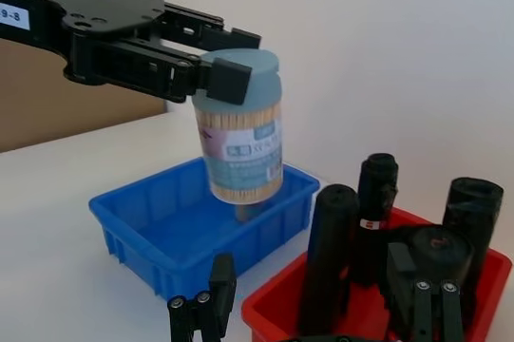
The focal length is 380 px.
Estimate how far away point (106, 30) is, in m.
0.15
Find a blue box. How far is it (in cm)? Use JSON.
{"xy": [165, 225], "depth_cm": 51.4}
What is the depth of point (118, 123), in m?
0.83
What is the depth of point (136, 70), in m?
0.16
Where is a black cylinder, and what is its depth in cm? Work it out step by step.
Pixel: (336, 206)
Opposite edges: (306, 257), (348, 263)
Apparent size = sqrt((348 - 306)**2 + (263 - 257)**2) = 42 px
Real size ~ 3.6 cm
Depth = focal length * real size / apparent size = 380 * 3.6 / 42 = 32.6 cm
